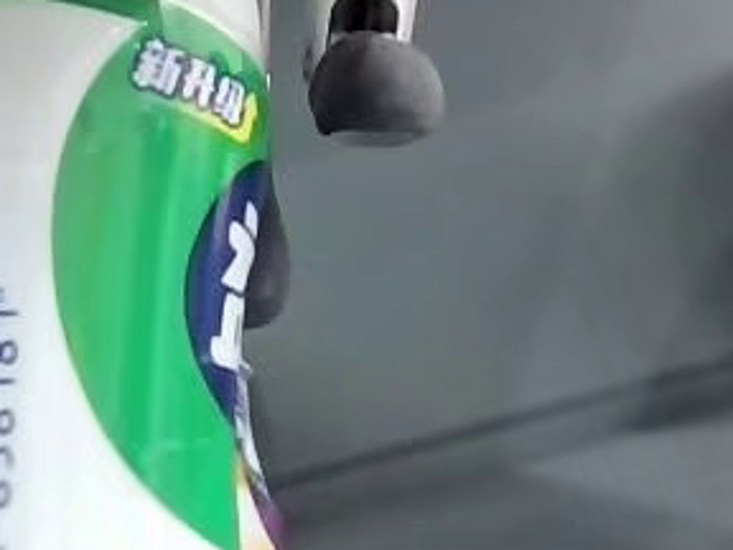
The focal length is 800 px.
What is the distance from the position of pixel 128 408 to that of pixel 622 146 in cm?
30.9

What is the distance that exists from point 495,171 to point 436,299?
5.7 cm

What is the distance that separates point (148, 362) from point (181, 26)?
0.093 ft

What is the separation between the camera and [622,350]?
32.8cm

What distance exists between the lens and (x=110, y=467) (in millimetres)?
59

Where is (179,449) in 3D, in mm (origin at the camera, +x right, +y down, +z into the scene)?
(-15, 14, 64)

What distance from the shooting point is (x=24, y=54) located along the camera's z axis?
58 millimetres

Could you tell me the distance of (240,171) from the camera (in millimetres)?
71

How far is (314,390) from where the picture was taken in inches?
12.43

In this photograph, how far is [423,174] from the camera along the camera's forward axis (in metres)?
0.330

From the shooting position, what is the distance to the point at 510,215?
333 mm

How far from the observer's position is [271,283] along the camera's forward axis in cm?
7.8

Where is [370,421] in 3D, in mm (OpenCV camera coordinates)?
(0, 55, 317)

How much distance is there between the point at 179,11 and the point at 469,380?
270mm

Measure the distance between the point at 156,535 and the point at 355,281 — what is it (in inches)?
10.30

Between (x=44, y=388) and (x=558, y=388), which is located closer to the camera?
(x=44, y=388)

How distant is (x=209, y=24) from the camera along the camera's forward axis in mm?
67

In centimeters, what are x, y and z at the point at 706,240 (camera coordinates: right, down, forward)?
(12.6, -1.5, 33.8)

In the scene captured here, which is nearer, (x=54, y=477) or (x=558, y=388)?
(x=54, y=477)

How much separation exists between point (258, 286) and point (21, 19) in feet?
0.104
